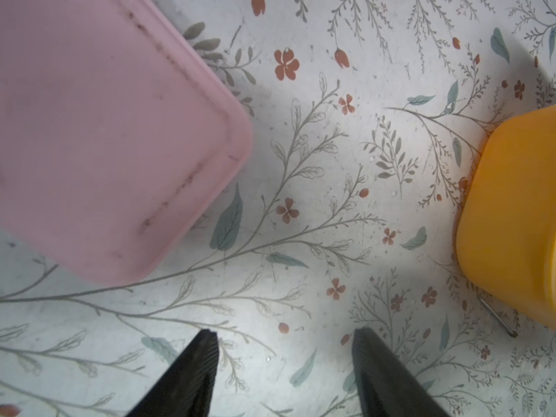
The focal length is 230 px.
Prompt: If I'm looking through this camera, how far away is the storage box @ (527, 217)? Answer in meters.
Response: 0.146

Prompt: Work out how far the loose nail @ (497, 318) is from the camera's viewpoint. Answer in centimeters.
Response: 22.4

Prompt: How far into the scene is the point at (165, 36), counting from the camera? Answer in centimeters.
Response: 8.8

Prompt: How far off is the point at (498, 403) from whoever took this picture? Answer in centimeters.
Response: 23.6

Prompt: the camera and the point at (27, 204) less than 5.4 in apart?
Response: yes

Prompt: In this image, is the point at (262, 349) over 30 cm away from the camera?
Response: no

